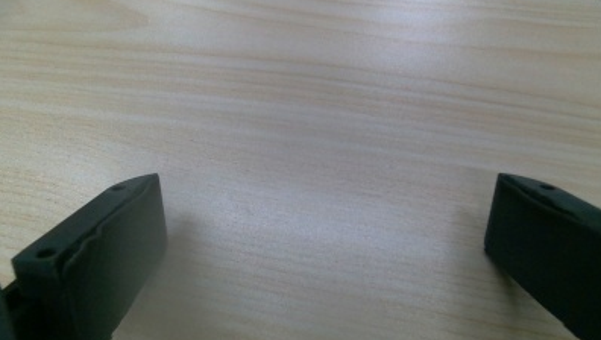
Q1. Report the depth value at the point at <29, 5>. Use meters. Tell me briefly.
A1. 0.142 metres from the camera.

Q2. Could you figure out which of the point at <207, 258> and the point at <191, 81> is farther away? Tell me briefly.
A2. I'd go with the point at <191, 81>.

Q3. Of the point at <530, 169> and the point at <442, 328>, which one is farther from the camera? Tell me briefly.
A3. It's the point at <530, 169>.

